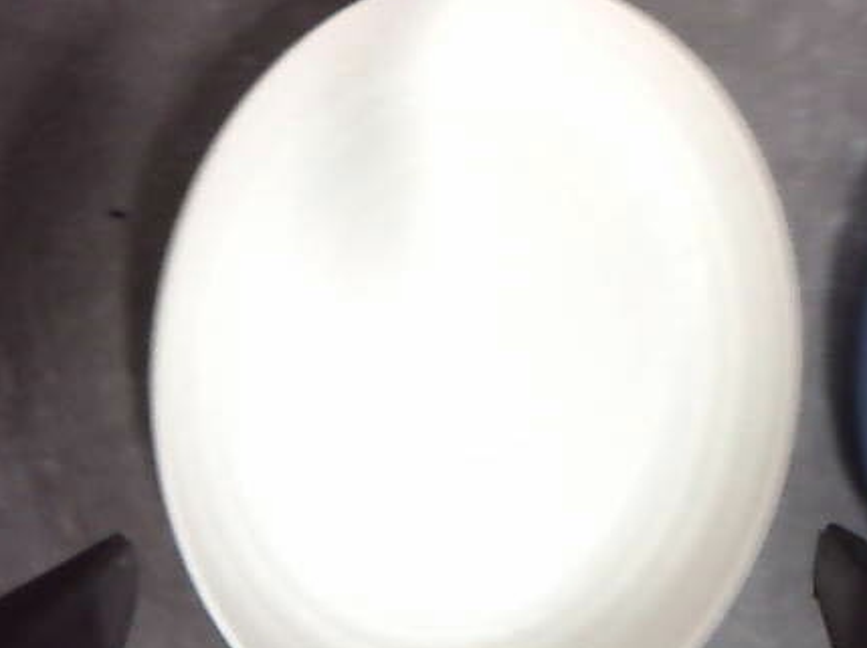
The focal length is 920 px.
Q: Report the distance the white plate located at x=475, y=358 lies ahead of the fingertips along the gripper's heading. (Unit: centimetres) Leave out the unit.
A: 13.4
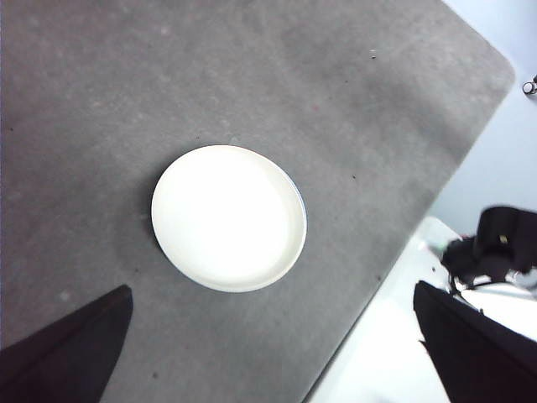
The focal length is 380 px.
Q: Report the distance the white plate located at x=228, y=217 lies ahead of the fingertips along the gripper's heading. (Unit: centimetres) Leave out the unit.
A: 36.7
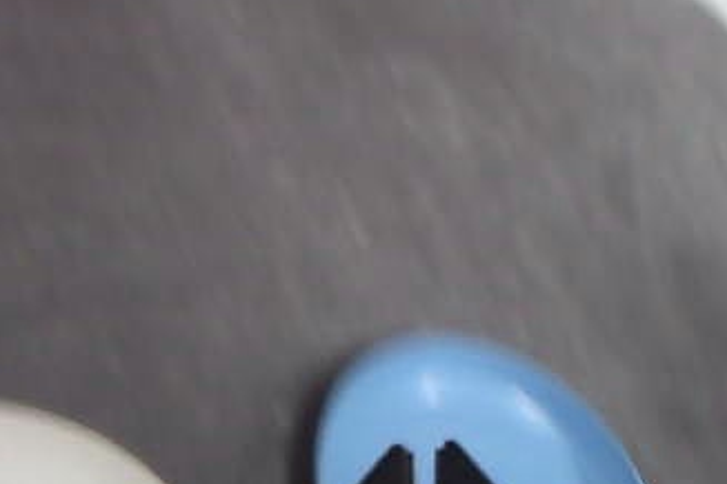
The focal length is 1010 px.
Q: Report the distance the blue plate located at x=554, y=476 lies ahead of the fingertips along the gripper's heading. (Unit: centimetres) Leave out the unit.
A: 36.3
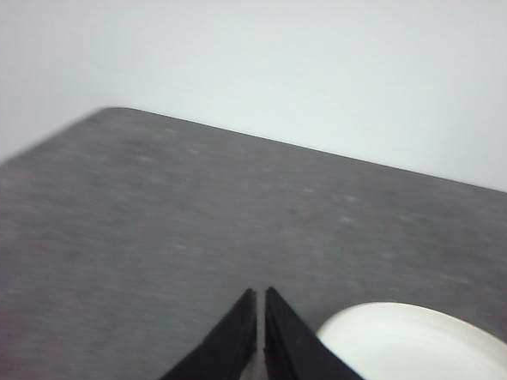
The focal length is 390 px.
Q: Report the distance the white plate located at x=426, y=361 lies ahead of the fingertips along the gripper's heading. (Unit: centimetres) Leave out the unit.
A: 14.9
